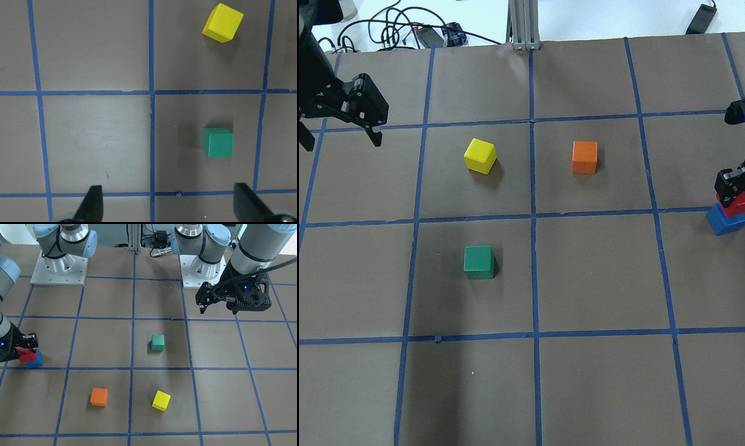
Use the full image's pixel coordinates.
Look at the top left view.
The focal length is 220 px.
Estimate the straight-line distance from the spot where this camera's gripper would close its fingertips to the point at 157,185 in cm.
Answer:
35.7

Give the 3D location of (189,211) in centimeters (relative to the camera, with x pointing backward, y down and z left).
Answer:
(-51.2, 23.7, -9.4)

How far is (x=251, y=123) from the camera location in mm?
475

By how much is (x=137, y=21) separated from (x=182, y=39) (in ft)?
0.316

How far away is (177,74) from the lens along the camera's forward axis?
452mm

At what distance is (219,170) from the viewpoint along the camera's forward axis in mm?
494

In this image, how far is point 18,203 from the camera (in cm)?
49.9

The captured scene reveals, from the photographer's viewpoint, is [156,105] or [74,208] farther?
[74,208]

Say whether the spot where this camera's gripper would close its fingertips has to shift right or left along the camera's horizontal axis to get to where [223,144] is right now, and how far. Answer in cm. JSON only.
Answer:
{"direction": "right", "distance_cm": 13.6}

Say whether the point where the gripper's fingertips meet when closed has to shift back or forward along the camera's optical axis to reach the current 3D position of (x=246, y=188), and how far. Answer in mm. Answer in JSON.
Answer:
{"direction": "back", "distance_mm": 25}

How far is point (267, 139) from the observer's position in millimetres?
483

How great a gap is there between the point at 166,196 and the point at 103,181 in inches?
5.96

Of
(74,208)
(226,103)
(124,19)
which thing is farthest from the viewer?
(74,208)

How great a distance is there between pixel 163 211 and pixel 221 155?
20.1 cm

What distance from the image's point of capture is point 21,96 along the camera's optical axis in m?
0.453

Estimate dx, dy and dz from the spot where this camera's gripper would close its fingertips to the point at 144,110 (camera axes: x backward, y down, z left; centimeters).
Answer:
(-30.5, -6.1, 2.4)

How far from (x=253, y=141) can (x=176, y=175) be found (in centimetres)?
19.0

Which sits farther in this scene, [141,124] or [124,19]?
[141,124]

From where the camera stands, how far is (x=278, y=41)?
1.457 ft

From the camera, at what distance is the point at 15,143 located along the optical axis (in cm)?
47.2

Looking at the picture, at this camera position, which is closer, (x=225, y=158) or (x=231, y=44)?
(x=231, y=44)

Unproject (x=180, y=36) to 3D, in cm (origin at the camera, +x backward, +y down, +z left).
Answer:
(-43.8, -15.3, -6.2)

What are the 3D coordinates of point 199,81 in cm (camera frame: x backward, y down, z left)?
(-45.6, -6.4, -10.5)

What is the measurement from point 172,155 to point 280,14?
1.213 ft

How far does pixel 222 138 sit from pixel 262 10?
0.270 m

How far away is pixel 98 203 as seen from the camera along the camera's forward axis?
13.6 centimetres

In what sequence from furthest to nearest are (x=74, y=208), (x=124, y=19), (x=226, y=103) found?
1. (x=74, y=208)
2. (x=226, y=103)
3. (x=124, y=19)
